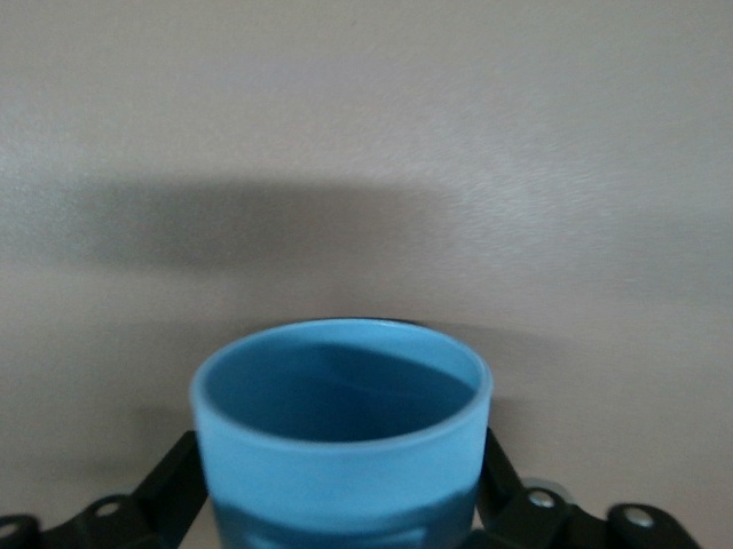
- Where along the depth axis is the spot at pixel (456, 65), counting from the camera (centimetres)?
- 14.2 cm
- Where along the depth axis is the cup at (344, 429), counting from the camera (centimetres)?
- 15.9 cm
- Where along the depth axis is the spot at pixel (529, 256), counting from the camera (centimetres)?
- 15.1 cm
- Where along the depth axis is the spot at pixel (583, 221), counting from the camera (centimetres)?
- 14.9 cm
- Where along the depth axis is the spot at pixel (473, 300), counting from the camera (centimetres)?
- 15.3 cm
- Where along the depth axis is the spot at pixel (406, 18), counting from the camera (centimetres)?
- 14.0 cm
